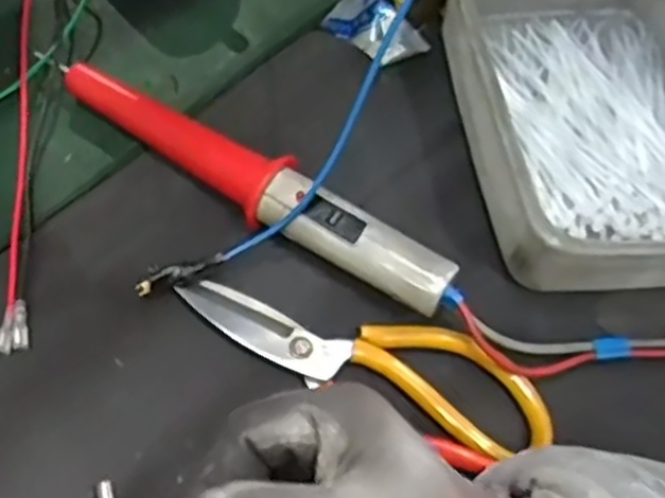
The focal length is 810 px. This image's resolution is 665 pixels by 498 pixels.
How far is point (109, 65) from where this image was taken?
19.57 inches

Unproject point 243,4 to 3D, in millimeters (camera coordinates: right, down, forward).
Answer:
(-62, -161, 539)

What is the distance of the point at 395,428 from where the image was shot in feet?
0.932

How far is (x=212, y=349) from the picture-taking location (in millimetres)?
401

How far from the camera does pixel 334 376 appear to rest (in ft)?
1.312

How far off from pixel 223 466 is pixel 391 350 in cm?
15.4

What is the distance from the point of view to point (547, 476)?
293 millimetres

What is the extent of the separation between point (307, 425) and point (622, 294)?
0.244 metres

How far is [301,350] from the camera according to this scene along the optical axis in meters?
0.403

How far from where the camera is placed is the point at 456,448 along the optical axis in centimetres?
39.6

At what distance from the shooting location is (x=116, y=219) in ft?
1.419

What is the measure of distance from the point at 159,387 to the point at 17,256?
0.335 feet

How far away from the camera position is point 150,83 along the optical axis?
1.613 ft

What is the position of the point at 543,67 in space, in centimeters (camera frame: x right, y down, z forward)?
(12.5, -11.0, 52.7)

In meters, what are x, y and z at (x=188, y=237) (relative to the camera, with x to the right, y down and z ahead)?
(-0.079, -0.006, 0.432)
